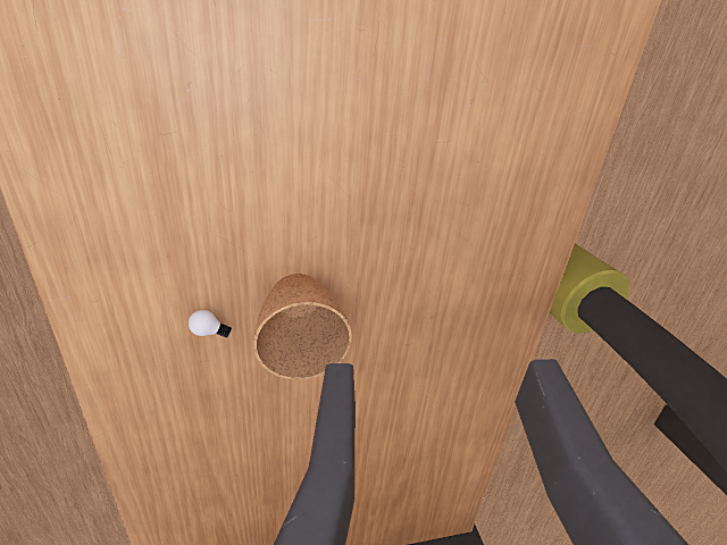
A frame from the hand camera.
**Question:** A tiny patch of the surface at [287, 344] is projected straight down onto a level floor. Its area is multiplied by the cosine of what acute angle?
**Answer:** Approx. 77°.

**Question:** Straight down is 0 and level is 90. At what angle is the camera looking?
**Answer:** Approx. 32°.

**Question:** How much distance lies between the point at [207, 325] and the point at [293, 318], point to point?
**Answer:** Approx. 8.4 centimetres.

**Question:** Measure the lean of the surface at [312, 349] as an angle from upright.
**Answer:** Approx. 11°.

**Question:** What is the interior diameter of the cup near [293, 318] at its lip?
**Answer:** Approx. 7.8 centimetres.

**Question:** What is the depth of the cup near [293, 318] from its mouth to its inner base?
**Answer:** Approx. 7.3 centimetres.

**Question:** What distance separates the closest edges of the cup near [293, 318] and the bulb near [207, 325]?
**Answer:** Approx. 3.8 centimetres.

